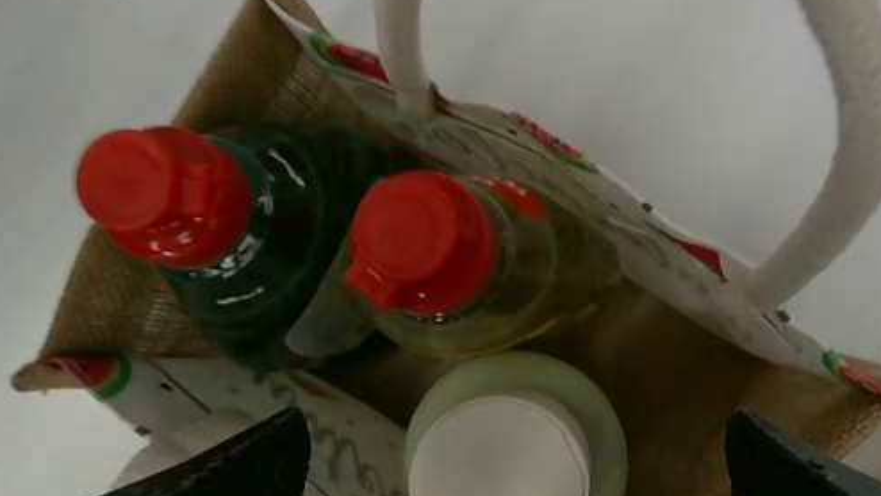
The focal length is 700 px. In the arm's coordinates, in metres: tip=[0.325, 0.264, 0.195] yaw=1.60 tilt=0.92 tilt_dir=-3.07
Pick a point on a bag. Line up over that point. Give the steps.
Bag: at (692, 345)
Spot straight below the gripper: (523, 408)
Error right in the image ≈ 0.070 m
Error up in the image ≈ 0.019 m
Image right, in the arm's axes = (cos(yaw), sin(yaw)) = (cos(1.60), sin(1.60)) = (-0.029, 1.000)
Image up, in the arm's axes = (-sin(yaw), cos(yaw)) = (-1.000, -0.029)
Move = error right · image right + error up · image up = 0.070 · (-0.029, 1.000) + 0.019 · (-1.000, -0.029) = (-0.021, 0.069) m
Target = tip + move = (0.325, 0.264) + (-0.021, 0.069) = (0.304, 0.333) m
Distance to move = √((-0.021)² + 0.069²) = 0.072 m
Lined up already (within 0.02 m)? 0.072 ≥ 0.02, so no
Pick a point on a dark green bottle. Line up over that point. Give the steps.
Dark green bottle: at (239, 211)
Spot straight below the gripper: (523, 408)
Error right in the image ≈ -0.062 m
Error up in the image ≈ 0.046 m
Image right, in the arm's axes = (cos(yaw), sin(yaw)) = (cos(1.60), sin(1.60)) = (-0.029, 1.000)
Image up, in the arm's axes = (-sin(yaw), cos(yaw)) = (-1.000, -0.029)
Move = error right · image right + error up · image up = -0.062 · (-0.029, 1.000) + 0.046 · (-1.000, -0.029) = (-0.044, -0.063) m
Target = tip + move = (0.325, 0.264) + (-0.044, -0.063) = (0.281, 0.201) m
Distance to move = √((-0.044)² + (-0.063)²) = 0.077 m
Lined up already (within 0.02 m)? 0.077 ≥ 0.02, so no
